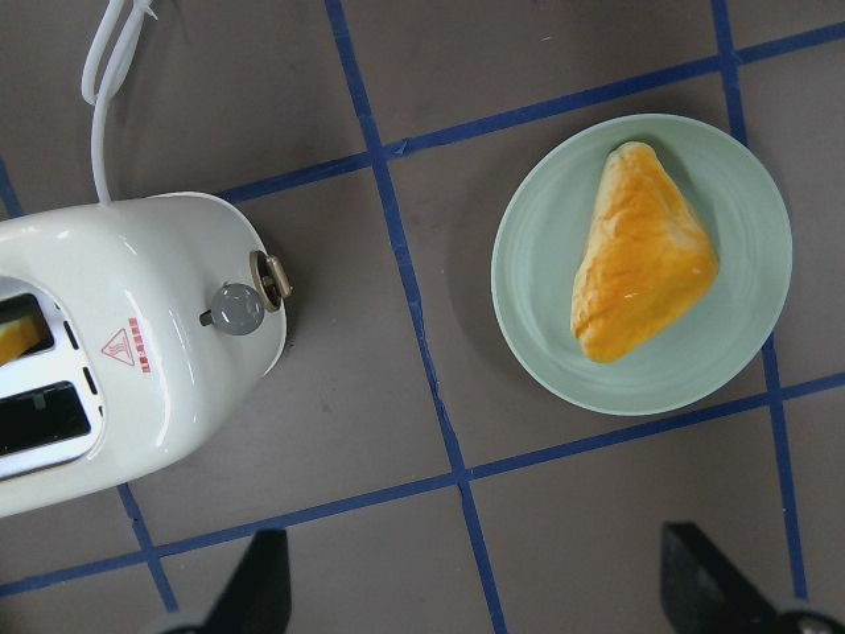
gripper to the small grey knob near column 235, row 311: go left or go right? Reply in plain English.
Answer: To center on the small grey knob near column 235, row 311, the arm must translate left.
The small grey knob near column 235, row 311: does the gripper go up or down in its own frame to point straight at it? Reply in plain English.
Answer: To aim directly at the small grey knob near column 235, row 311, the end effector must shift, in its own frame, up.
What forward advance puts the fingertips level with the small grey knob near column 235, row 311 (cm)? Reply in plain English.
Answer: Projected onto the approach axis, the distance from the fingertips to the small grey knob near column 235, row 311 comes to 12.7 cm.
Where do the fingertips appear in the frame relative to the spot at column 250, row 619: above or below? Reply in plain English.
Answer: In the frame, the fingertips are above the spot at column 250, row 619.
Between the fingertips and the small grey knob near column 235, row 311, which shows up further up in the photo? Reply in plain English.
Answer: The small grey knob near column 235, row 311 is further up in the photo.
